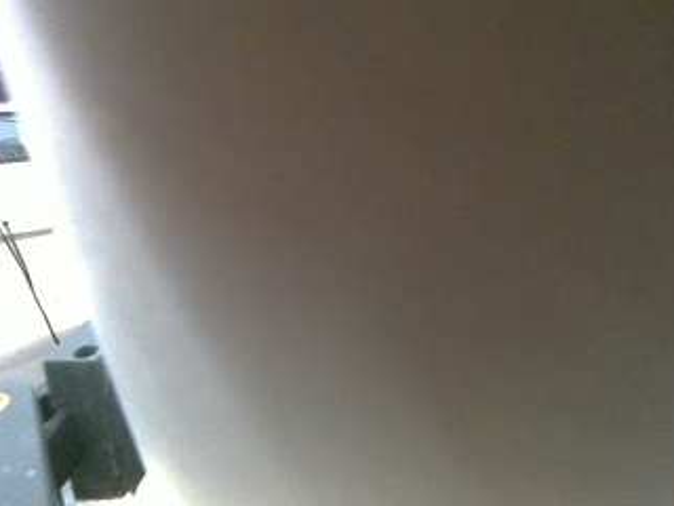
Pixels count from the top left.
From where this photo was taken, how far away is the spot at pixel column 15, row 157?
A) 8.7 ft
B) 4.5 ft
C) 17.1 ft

B) 4.5 ft

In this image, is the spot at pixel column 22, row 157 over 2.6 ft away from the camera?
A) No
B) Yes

B) Yes

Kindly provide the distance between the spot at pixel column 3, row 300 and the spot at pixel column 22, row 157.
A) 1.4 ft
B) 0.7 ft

A) 1.4 ft

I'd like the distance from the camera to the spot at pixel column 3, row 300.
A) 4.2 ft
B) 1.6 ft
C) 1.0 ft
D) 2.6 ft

A) 4.2 ft

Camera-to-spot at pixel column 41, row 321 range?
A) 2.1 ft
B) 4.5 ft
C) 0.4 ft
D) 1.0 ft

B) 4.5 ft

